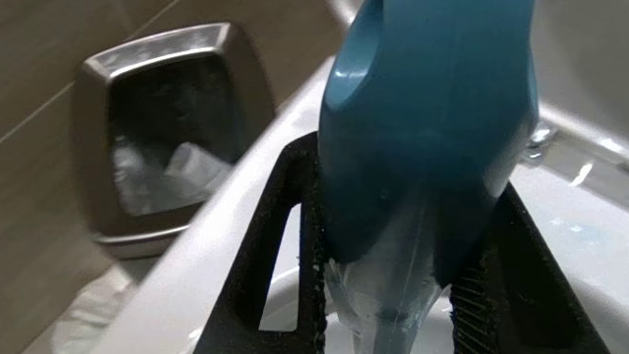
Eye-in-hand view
between point (x=141, y=47) and point (x=101, y=289) which is further from camera
A. point (x=141, y=47) B. point (x=101, y=289)
-> B.
between point (x=126, y=87) and point (x=592, y=113) which is further from camera
A. point (x=592, y=113) B. point (x=126, y=87)
-> B.
between point (x=94, y=295) and point (x=603, y=14) which is further from camera
A. point (x=603, y=14) B. point (x=94, y=295)
-> B.
Estimate the camera's range to point (x=80, y=8).
A. 57 centimetres B. 28 centimetres
-> A.
Can you measure point (x=126, y=87) to point (x=141, y=47)?
A. 4 centimetres B. 2 centimetres
-> A.
